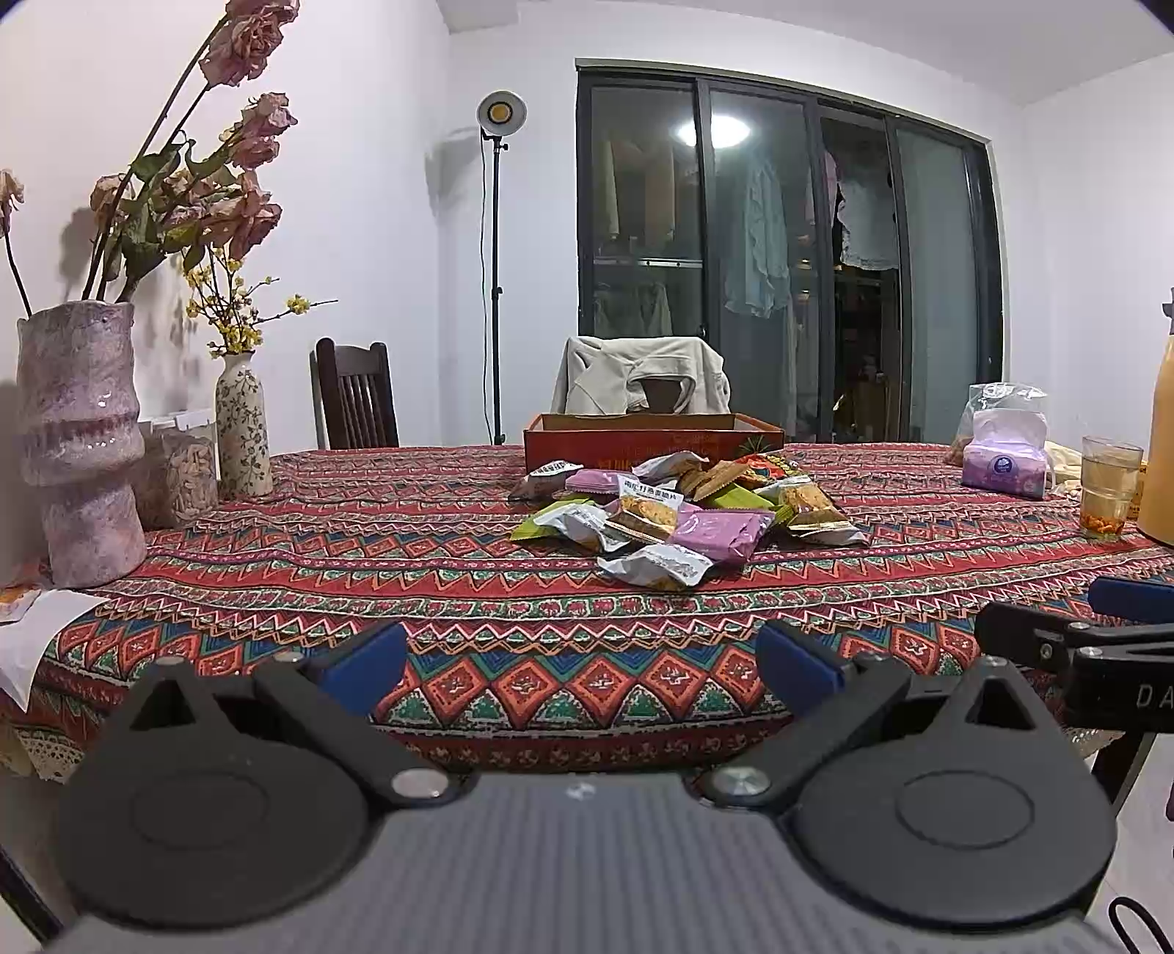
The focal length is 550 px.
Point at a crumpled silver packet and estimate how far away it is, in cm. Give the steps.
Position in the image: (656, 566)
Endpoints: (612, 559), (705, 574)
Apparent span = √((705 - 612)² + (574 - 559)²) = 94 px
Physical span ≈ 6.4 cm
Depth = focal length × physical span / apparent span = 550 × 6.4 / 94 = 37.4 cm
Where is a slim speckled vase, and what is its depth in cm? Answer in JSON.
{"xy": [241, 425], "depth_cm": 58.2}
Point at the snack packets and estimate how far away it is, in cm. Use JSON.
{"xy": [674, 514], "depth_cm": 45.4}
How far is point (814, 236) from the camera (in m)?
2.177
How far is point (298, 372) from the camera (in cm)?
96.1
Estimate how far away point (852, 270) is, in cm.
288.4
